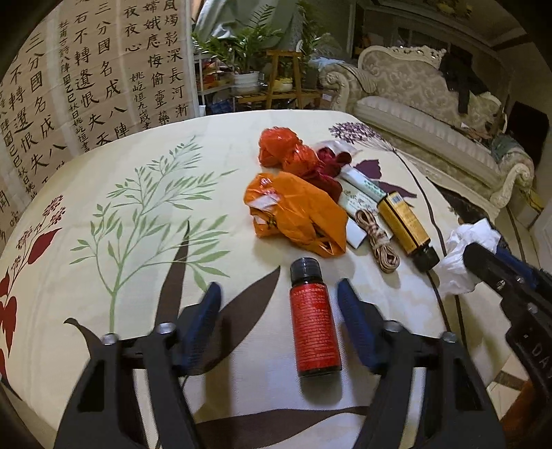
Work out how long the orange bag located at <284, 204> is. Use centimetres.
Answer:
Approximately 7.6 cm.
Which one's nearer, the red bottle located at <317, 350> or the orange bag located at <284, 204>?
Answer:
The red bottle.
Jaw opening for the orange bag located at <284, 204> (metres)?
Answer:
Approximately 0.039 m.
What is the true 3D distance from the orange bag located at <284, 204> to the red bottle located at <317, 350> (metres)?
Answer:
Approximately 0.089 m.
